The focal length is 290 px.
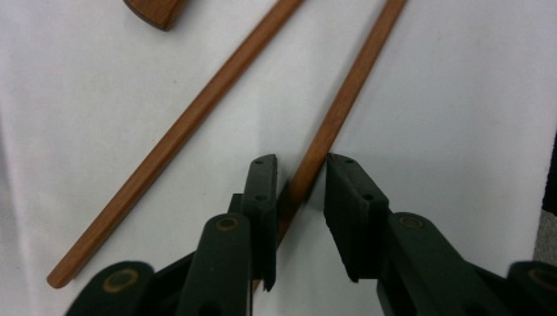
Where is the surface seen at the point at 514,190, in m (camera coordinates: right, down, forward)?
(0.090, 0.012, 0.107)

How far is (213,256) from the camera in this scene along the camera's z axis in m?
0.06

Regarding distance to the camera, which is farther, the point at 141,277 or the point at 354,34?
the point at 354,34

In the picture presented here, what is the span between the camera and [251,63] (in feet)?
0.34

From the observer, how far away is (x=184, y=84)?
0.10 metres

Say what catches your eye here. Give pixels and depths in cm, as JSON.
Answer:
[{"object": "chopstick", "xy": [340, 112], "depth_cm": 10.5}]

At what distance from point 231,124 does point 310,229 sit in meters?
0.05

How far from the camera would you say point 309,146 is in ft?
0.35

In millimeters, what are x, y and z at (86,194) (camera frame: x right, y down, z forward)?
(-77, 14, 113)

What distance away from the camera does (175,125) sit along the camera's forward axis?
10.6 cm

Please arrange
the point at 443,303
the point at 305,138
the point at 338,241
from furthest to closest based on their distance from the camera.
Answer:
the point at 305,138, the point at 338,241, the point at 443,303

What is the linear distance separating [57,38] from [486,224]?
176mm

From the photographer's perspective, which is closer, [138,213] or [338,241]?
[338,241]

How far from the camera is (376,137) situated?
0.347 feet

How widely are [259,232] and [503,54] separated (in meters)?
0.10

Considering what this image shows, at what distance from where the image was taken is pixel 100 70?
0.344 ft

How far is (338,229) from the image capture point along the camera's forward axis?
0.08 meters

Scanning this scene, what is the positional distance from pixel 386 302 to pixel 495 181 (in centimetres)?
7.4
